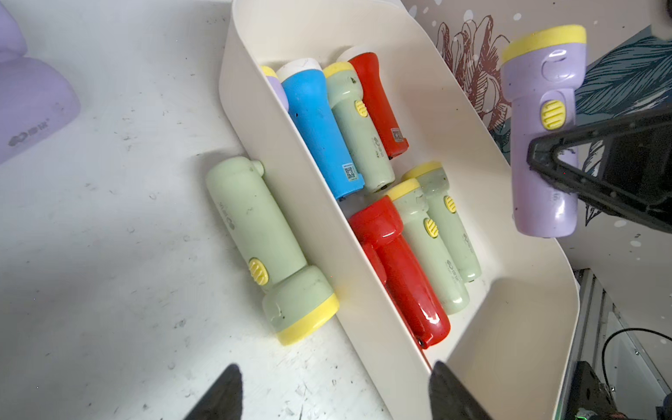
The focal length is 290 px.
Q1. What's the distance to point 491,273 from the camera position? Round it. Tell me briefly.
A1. 0.37 metres from the camera.

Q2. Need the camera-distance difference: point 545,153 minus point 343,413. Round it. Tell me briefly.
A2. My estimate is -0.03 metres.

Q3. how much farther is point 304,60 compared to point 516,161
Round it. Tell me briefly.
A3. 0.05 metres more distance.

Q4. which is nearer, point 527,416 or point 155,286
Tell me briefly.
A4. Looks like point 155,286.

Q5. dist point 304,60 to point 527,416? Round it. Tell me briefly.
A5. The distance is about 0.31 metres.

